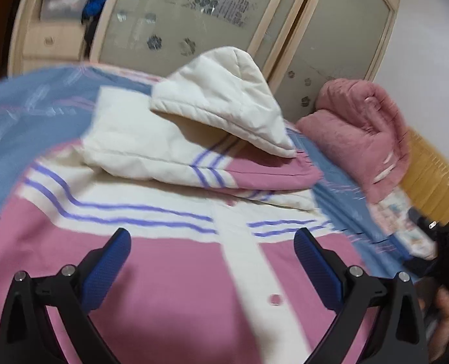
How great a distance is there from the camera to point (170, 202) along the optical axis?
0.790ft

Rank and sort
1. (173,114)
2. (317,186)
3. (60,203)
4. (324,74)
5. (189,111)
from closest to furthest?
(60,203), (189,111), (173,114), (317,186), (324,74)

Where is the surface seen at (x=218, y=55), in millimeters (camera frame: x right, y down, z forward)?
(-7, -222, 299)

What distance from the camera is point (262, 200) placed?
33.1cm

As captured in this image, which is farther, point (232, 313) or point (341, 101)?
point (341, 101)

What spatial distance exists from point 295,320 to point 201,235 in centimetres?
14.8

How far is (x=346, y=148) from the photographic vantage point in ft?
2.503

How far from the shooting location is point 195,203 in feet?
0.878

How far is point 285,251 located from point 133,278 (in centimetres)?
20.1

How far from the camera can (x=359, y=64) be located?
1049 mm

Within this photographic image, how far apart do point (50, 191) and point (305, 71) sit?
132.8 cm

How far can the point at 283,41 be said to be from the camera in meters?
0.899

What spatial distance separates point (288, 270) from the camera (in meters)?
0.231

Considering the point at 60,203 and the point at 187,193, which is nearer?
the point at 60,203

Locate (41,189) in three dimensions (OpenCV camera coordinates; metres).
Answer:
(-0.171, 0.009, 0.128)

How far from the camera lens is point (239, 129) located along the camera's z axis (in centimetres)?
26.9

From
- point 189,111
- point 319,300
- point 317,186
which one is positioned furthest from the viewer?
point 317,186

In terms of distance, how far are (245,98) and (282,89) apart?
3.178 ft

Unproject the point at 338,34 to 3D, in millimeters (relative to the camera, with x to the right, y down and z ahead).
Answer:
(777, -950, 875)

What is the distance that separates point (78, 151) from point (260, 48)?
1.078 metres

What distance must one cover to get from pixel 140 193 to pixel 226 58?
0.263 metres

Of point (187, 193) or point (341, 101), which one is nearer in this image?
point (187, 193)

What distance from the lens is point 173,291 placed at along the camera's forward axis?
150 millimetres
